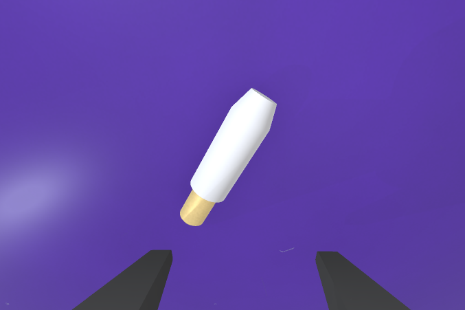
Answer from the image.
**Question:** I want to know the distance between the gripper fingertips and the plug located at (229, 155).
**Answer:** ~0.04 metres

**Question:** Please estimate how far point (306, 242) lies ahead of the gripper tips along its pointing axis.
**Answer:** ~0.01 metres

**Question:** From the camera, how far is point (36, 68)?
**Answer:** ~0.06 metres

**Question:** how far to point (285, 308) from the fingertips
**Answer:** ~0.05 metres

